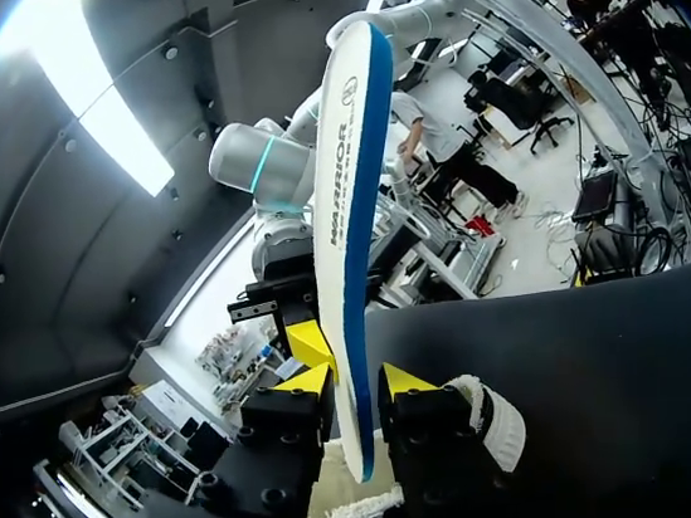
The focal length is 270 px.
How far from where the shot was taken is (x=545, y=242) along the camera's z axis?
1.34 m

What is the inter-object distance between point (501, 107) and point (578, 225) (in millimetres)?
2218

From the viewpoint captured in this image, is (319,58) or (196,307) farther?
(196,307)

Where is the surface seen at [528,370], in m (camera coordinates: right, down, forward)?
(0.137, 0.083, 0.152)

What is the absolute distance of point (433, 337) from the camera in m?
0.32

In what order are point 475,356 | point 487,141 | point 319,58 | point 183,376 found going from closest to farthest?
point 475,356
point 319,58
point 183,376
point 487,141

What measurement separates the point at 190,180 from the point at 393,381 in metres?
4.11

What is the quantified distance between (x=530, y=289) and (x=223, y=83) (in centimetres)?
328.7

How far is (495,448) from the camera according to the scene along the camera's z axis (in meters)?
0.10

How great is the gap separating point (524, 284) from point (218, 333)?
4.33 meters

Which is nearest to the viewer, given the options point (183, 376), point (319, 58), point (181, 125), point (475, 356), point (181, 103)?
point (475, 356)

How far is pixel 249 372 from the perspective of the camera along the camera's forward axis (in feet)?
12.80

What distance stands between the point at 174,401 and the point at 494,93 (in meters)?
5.74

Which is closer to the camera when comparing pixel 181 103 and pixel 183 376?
pixel 181 103

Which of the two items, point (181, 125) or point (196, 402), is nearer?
point (181, 125)

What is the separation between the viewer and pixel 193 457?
7.079 ft

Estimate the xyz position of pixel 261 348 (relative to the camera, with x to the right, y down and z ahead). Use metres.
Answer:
(-1.405, 1.470, 4.067)

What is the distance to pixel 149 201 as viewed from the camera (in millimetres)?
2775

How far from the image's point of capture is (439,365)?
26.3 cm

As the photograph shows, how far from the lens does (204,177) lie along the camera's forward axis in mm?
3530

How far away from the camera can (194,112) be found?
2496mm

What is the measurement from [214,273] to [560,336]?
469.5cm

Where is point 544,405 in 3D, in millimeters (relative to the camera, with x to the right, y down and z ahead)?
(129, 95, 117)
